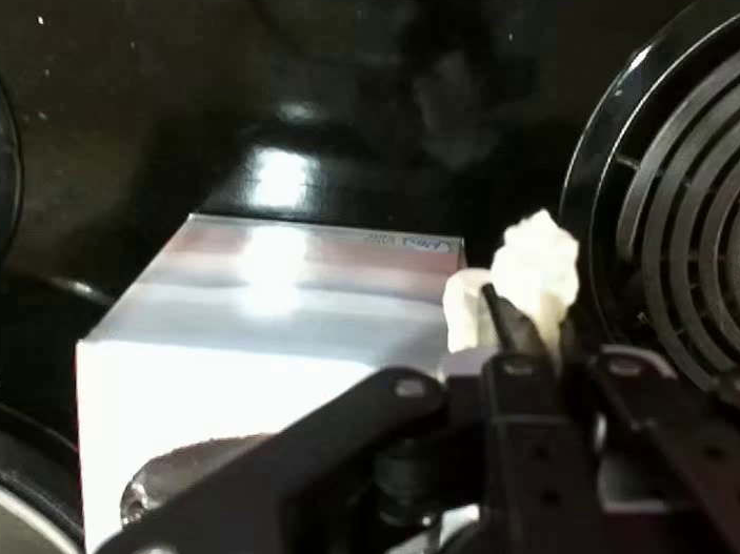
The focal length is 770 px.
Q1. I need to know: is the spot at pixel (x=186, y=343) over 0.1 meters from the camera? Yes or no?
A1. Yes.

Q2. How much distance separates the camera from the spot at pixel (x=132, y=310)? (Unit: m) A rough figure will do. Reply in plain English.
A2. Estimated at 0.24 meters.

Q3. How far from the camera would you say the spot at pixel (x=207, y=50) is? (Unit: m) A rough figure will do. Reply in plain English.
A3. The depth is 0.32 meters.

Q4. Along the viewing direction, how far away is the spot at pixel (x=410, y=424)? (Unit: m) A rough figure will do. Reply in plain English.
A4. Around 0.11 meters.

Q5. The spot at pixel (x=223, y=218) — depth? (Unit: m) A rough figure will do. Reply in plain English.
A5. Its depth is about 0.34 meters.

